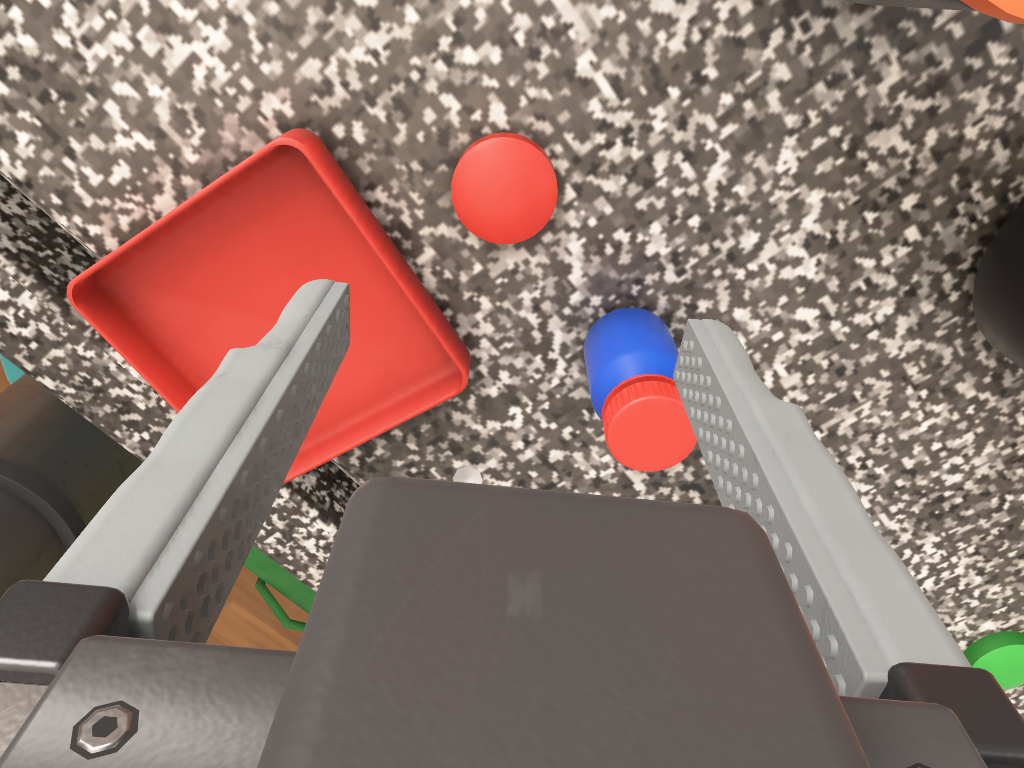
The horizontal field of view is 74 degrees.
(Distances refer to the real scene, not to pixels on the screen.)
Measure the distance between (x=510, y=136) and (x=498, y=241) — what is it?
43 millimetres

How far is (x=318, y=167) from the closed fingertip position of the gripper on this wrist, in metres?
0.141

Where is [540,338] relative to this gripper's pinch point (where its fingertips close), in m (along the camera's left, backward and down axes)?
(-0.013, -0.159, -0.009)

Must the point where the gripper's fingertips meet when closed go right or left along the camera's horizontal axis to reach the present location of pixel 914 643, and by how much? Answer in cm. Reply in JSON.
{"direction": "right", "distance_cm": 4.8}

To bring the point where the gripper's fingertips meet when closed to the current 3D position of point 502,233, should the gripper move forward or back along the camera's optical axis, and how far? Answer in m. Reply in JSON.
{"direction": "forward", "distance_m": 0.120}

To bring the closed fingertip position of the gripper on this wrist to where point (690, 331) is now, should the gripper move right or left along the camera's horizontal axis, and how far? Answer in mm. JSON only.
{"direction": "right", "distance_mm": 41}

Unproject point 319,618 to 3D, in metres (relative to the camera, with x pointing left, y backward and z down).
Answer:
(0.011, -0.039, 0.014)

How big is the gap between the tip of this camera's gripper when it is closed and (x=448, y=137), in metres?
0.146

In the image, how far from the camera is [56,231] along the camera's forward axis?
1.377ft

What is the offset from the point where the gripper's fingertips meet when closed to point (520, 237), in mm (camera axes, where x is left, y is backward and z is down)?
(-2, -122, -49)

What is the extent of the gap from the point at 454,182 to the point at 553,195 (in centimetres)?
4.1

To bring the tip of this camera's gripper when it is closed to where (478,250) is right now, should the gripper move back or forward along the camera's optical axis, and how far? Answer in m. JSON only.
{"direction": "forward", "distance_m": 0.137}

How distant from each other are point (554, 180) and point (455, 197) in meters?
0.041

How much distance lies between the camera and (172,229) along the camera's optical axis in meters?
0.299

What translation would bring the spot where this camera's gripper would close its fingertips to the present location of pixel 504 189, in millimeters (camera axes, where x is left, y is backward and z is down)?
(4, -109, -66)

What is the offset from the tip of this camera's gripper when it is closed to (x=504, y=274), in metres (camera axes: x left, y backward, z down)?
(0.005, -0.143, -0.037)

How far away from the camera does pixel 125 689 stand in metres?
0.057

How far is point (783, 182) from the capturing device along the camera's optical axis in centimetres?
28.8

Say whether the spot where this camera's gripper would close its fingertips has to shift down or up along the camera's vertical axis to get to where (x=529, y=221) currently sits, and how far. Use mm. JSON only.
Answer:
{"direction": "up", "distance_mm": 55}

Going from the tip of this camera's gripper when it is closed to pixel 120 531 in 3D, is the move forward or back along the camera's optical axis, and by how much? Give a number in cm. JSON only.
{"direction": "back", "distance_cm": 8.3}
